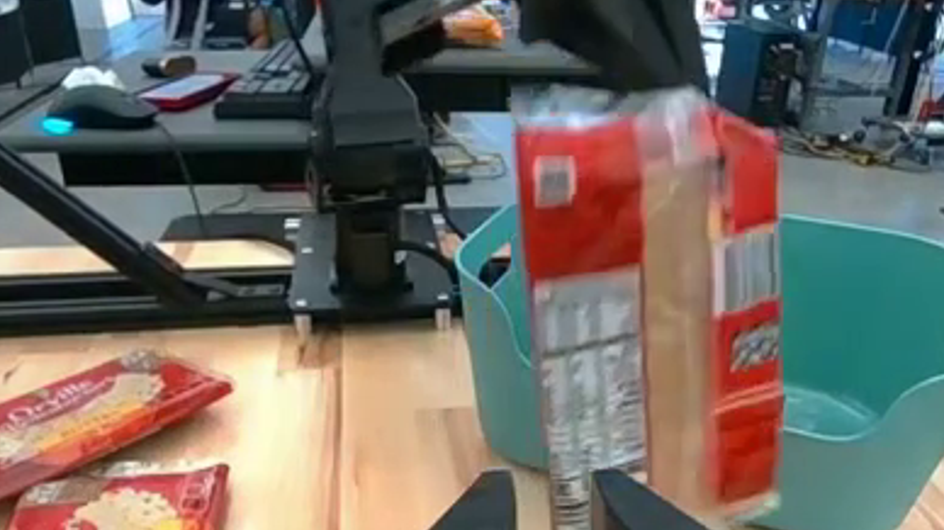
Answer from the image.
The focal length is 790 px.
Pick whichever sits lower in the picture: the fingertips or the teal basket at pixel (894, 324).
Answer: the fingertips
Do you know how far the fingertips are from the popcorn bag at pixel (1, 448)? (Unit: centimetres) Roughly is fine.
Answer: roughly 42 cm
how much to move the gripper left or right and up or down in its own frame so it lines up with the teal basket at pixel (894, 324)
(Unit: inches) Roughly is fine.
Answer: 9 in right and 4 in down
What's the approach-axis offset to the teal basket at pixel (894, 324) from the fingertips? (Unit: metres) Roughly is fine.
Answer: roughly 0.37 m
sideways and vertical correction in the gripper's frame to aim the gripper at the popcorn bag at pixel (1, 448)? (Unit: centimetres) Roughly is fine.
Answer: 28 cm left and 14 cm down
